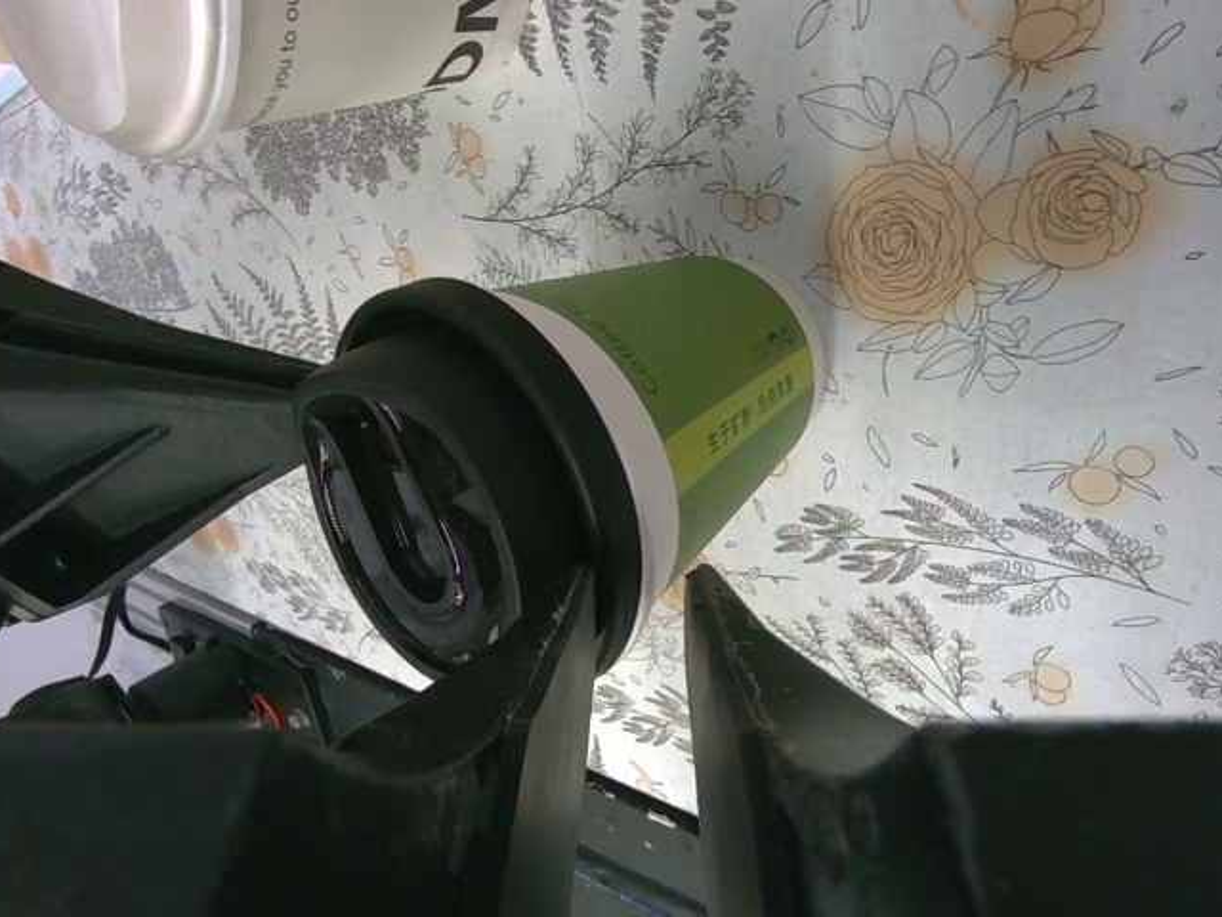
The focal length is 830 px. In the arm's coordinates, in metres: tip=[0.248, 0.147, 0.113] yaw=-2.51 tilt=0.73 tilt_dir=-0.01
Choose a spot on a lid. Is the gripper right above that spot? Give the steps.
Lid: pixel (126, 62)
Going straight down, the gripper lands at: (639, 569)
Offset right in the picture ~ -0.121 m
Offset up in the picture ~ 0.084 m
Picture right, in the arm's axes = (cos(yaw), sin(yaw)) = (cos(-2.51), sin(-2.51)) = (-0.807, -0.590)
Picture up, in the arm's axes = (-sin(yaw), cos(yaw)) = (0.590, -0.807)
Move = offset right * picture right + offset up * picture up = -0.121 * (-0.807, -0.590) + 0.084 * (0.590, -0.807) = (0.147, 0.004) m
Target = tip + move = (0.248, 0.147) + (0.147, 0.004) = (0.395, 0.151) m
Distance to move = sqrt(0.147**2 + 0.004**2) = 0.147 m
Lined up (within 0.02 m)? 0.147 >= 0.02, so no
